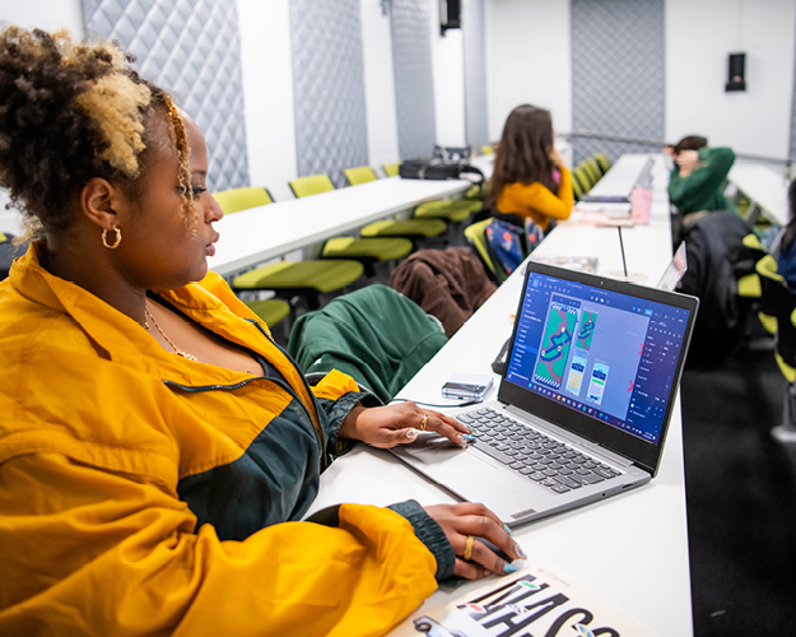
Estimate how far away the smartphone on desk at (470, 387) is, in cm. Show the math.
Edges: (442, 385), (489, 389)
True size ≈ 9.8 cm
Apparent size = √((489 - 442)² + (389 - 385)²) = 47 px
Focal length ≈ 630 px
Depth = focal length · true size / apparent size = 630 · 9.8 / 47 = 131.4 cm
